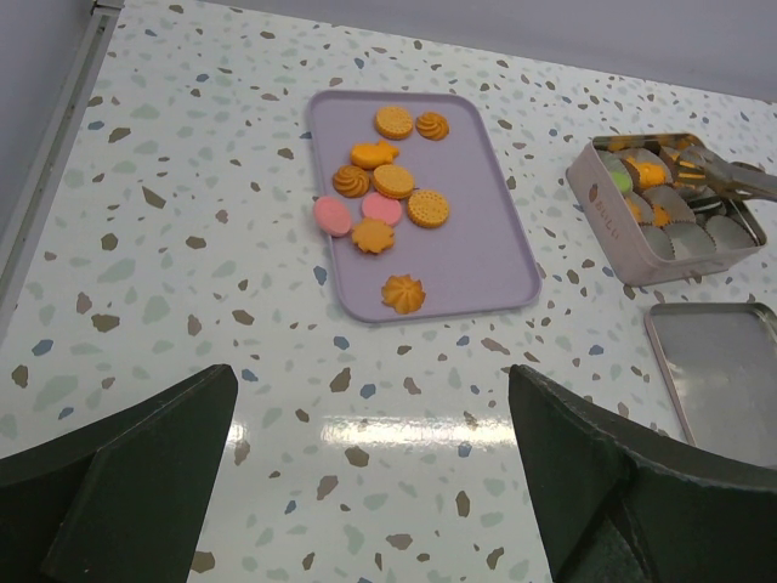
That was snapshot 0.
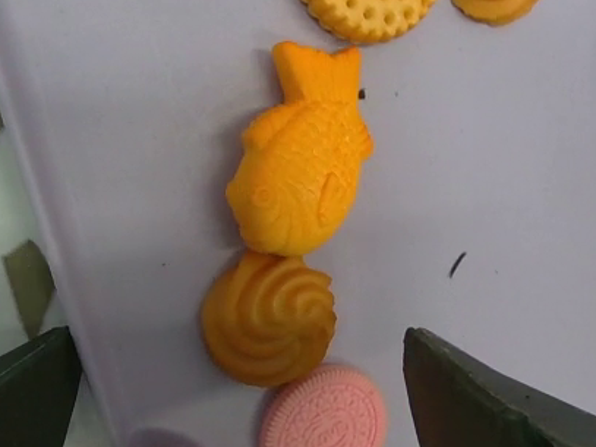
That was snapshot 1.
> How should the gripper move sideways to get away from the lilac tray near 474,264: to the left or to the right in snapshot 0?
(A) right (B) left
B
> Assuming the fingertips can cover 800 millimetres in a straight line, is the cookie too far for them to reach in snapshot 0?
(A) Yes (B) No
B
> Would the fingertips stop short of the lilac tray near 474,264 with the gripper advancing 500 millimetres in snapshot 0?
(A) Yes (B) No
B
